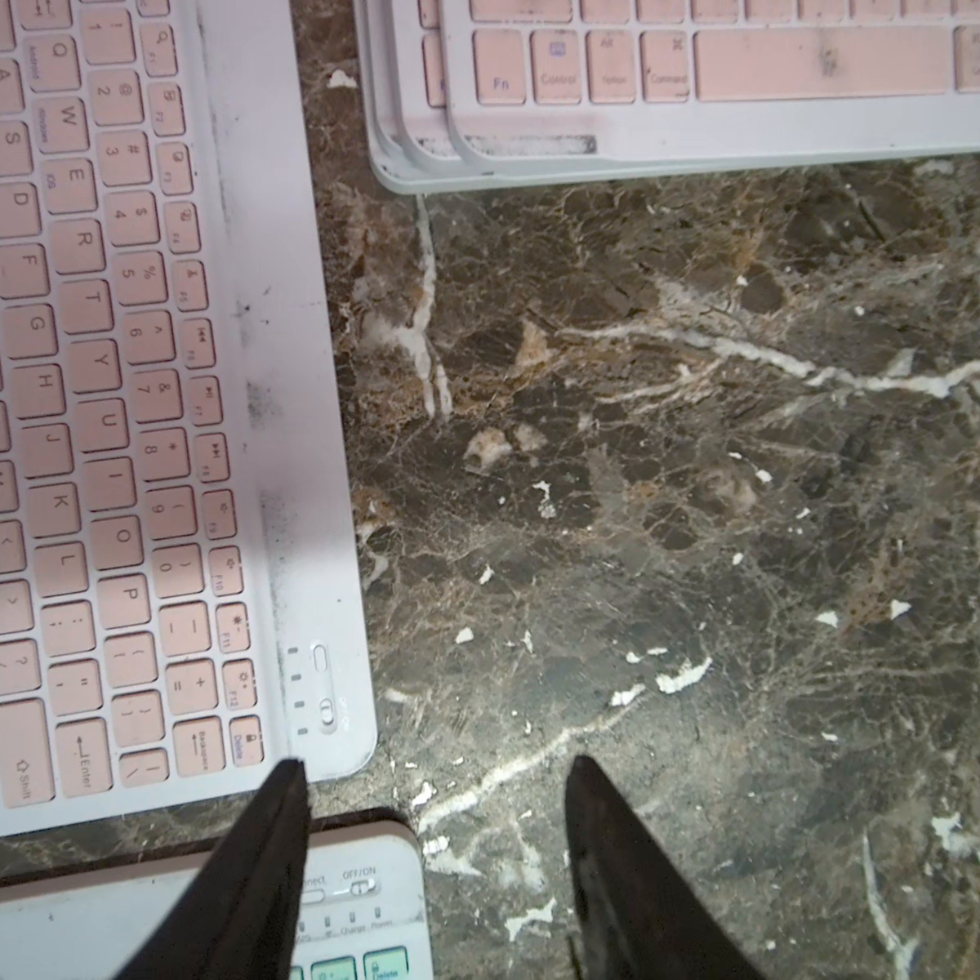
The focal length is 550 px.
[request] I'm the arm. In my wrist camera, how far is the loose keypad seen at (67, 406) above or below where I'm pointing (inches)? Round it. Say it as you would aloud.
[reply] one inch up
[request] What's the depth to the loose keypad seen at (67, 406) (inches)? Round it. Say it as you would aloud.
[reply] seven inches
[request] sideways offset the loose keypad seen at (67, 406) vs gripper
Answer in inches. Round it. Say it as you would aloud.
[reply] four inches left
